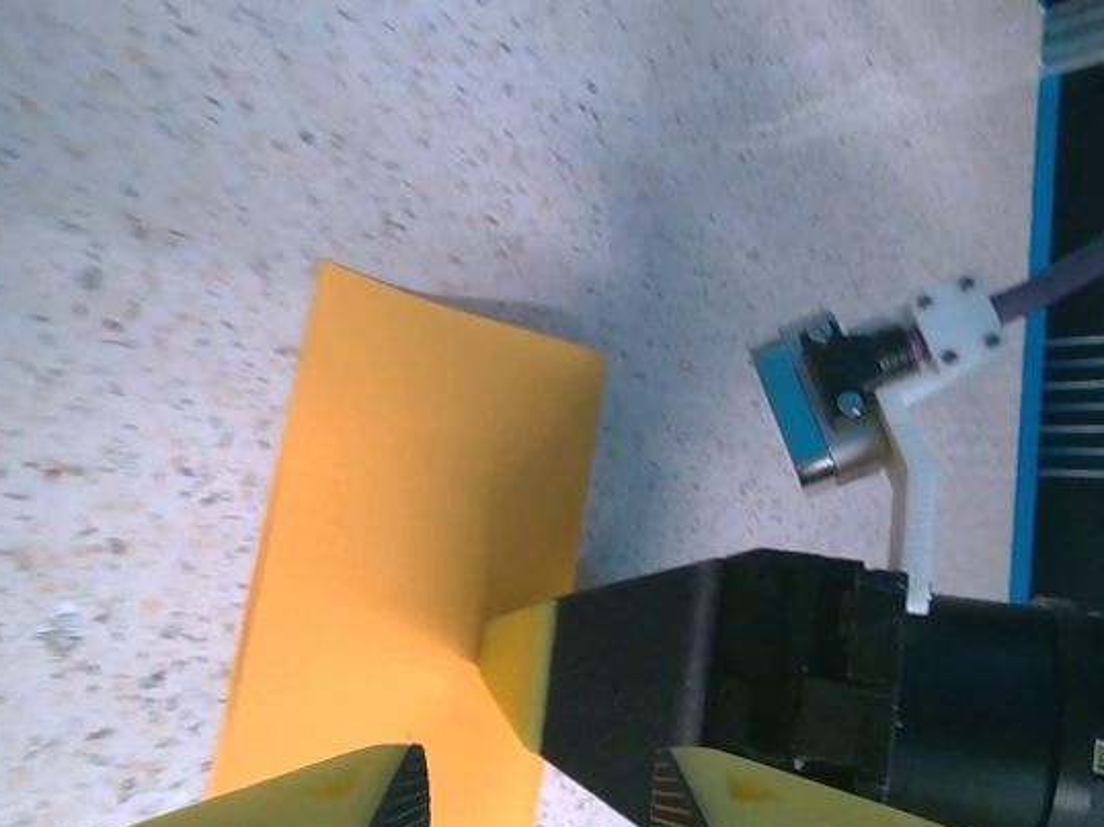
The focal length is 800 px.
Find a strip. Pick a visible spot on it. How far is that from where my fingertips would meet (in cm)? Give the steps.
Where the fingertips would meet: at (540, 784), depth ≈ 9.3 cm
Strip: at (415, 514), depth ≈ 21.8 cm
Ahead = object depth - fingertip depth = 21.8 - 9.3 = 12.5 cm
Right of the fingertips ≈ -3.2 cm
Down from the fingertips ≈ -2.8 cm
Distance = √(ahead² + right² + down²) = √(12.5² + (-3.2)² + (-2.8)²) = 13.2 cm
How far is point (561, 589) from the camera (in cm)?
25.7
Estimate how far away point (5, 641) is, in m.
0.15
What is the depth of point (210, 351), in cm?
17.7
